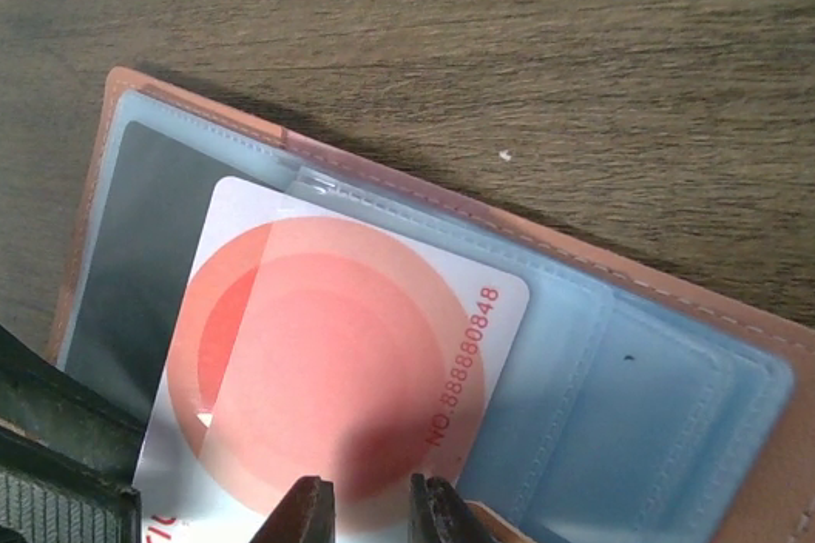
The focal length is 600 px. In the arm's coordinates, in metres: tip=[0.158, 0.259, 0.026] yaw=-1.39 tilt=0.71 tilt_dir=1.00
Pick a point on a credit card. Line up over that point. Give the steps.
Credit card: pixel (335, 391)
Spot straight below the gripper: (375, 513)
Offset right in the image ≈ -0.005 m
Offset up in the image ≈ 0.020 m
Image right, in the arm's axes = (cos(yaw), sin(yaw)) = (cos(-1.39), sin(-1.39)) = (0.180, -0.984)
Image up, in the arm's axes = (-sin(yaw), cos(yaw)) = (0.984, 0.180)
Move = offset right × image right + offset up × image up = -0.005 × (0.180, -0.984) + 0.020 × (0.984, 0.180) = (0.019, 0.009) m
Target = tip + move = (0.158, 0.259) + (0.019, 0.009) = (0.177, 0.268) m
Length of the move = √(0.019² + 0.009²) = 0.021 m
Lined up before moving (within 0.02 m)? 0.021 ≥ 0.02, so no
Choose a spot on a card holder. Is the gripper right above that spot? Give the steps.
Card holder: pixel (783, 452)
Spot straight below the gripper: (375, 513)
Offset right in the image ≈ 0.054 m
Offset up in the image ≈ 0.014 m
Image right, in the arm's axes = (cos(yaw), sin(yaw)) = (cos(-1.39), sin(-1.39)) = (0.180, -0.984)
Image up, in the arm's axes = (-sin(yaw), cos(yaw)) = (0.984, 0.180)
Move = offset right × image right + offset up × image up = 0.054 × (0.180, -0.984) + 0.014 × (0.984, 0.180) = (0.023, -0.051) m
Target = tip + move = (0.158, 0.259) + (0.023, -0.051) = (0.181, 0.208) m
Length of the move = √(0.023² + (-0.051)²) = 0.056 m
Lined up (within 0.02 m)? 0.056 ≥ 0.02, so no
